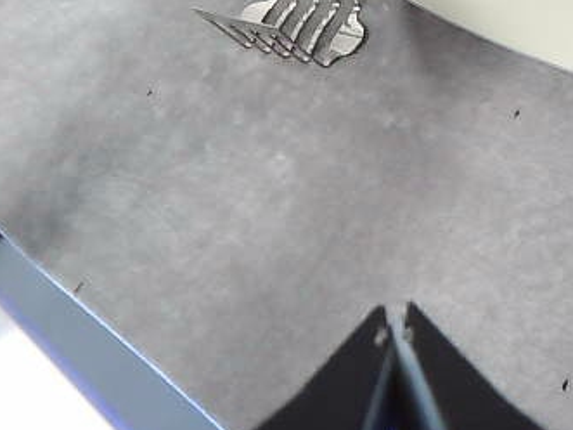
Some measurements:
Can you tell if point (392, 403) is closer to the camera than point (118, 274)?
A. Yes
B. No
A.

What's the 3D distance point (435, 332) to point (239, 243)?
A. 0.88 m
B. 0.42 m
B.

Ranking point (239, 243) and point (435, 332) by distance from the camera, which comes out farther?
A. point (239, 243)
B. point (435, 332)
A.

